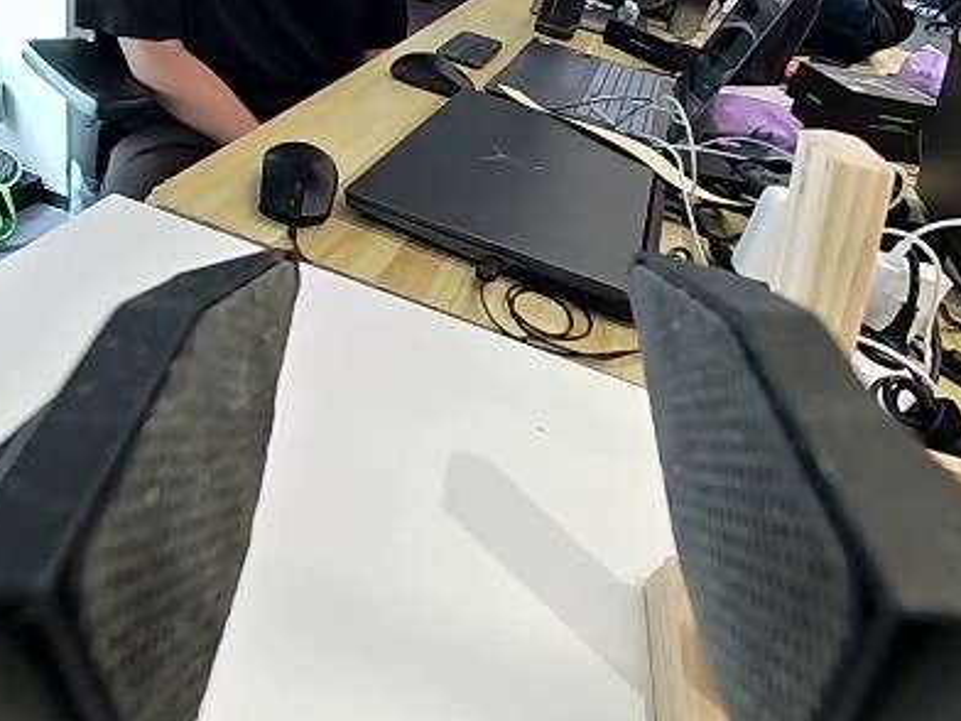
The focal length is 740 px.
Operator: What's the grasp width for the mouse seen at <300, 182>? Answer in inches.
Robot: Approximately 2.2 in.
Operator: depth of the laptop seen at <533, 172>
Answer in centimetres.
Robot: Close to 70.6 cm.
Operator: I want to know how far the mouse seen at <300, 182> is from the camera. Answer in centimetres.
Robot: 56.3 cm.
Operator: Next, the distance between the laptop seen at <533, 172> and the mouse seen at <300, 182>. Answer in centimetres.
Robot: Roughly 23.9 cm in a straight line.
